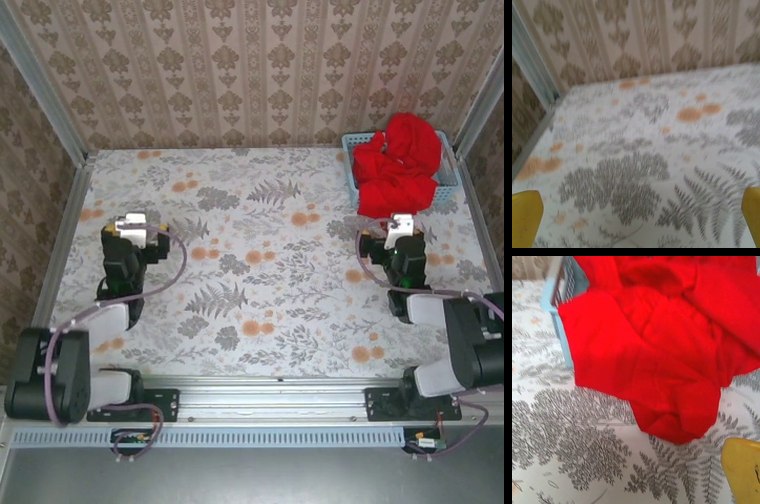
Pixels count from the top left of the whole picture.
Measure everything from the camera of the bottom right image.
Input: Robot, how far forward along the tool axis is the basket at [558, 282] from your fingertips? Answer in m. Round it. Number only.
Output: 0.20
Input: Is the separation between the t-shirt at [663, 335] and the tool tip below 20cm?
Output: Yep
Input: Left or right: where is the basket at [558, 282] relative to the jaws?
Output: left
